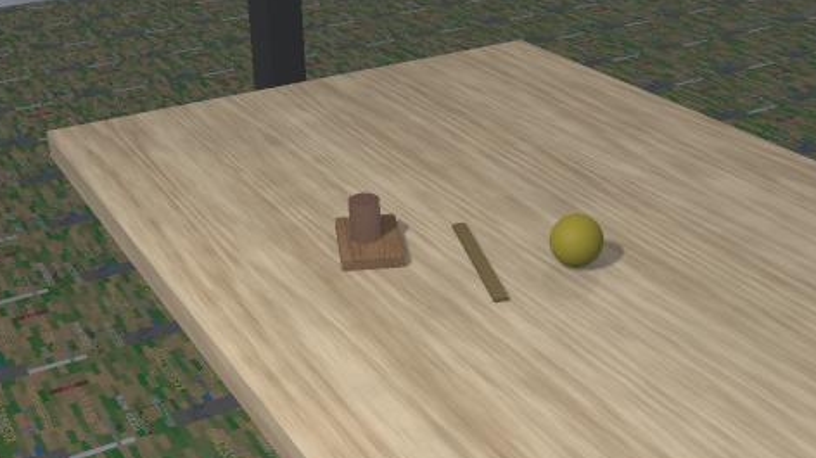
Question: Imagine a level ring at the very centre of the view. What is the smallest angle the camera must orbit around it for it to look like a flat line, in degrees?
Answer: approx. 26°

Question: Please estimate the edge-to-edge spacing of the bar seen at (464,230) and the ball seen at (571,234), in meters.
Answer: approx. 0.046 metres

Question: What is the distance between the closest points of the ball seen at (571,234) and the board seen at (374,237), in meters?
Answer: approx. 0.107 metres

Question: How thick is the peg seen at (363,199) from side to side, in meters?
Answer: approx. 0.024 metres

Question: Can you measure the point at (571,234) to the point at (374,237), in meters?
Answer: approx. 0.150 metres

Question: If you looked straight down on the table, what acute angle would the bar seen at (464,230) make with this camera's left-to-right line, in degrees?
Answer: approx. 78°

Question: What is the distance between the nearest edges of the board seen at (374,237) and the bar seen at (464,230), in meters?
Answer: approx. 0.045 metres

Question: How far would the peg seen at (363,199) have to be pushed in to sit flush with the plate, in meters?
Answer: approx. 0.032 metres

